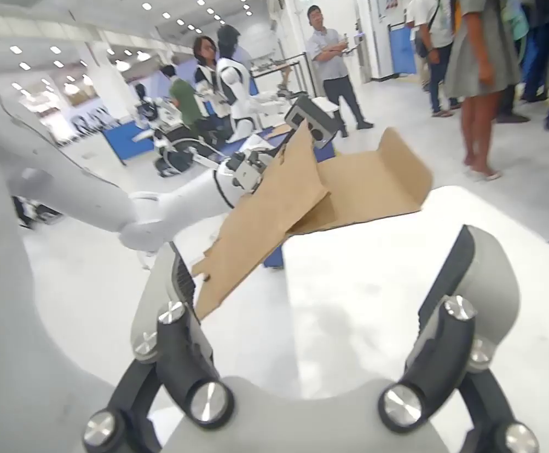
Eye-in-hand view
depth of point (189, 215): 0.561 metres
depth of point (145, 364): 0.081 metres
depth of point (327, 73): 3.254 metres
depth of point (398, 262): 0.614 metres
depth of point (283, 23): 5.680 metres
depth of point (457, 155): 2.160 metres
